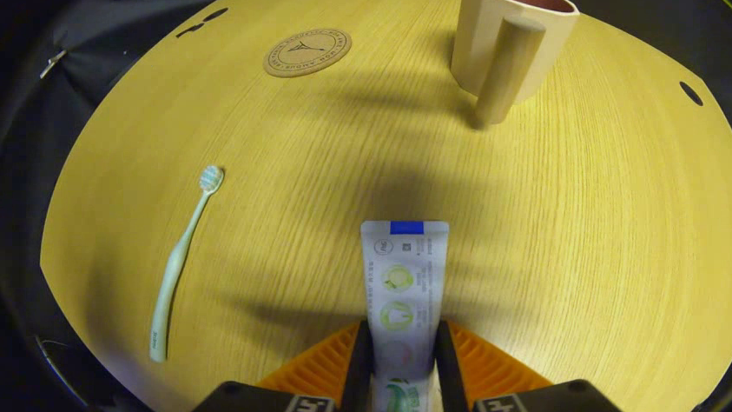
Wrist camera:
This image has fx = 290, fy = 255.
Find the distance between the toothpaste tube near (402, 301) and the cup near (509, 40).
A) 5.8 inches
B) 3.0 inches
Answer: A) 5.8 inches
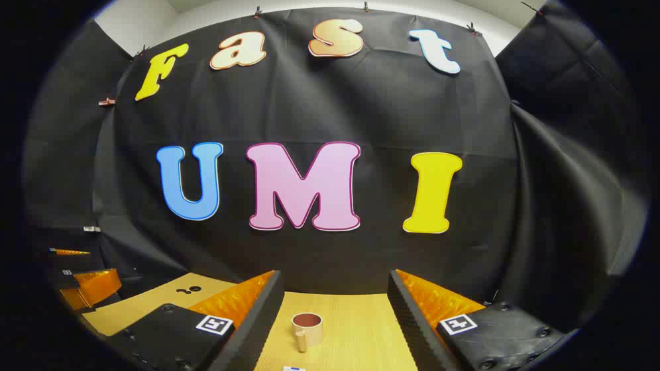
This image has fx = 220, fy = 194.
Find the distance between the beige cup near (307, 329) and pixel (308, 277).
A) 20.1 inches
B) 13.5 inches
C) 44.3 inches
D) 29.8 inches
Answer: B) 13.5 inches
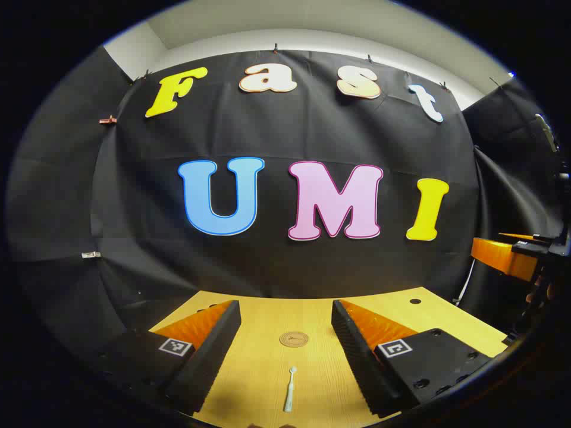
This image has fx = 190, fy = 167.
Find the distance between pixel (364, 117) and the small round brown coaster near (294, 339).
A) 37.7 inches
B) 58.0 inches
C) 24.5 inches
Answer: A) 37.7 inches
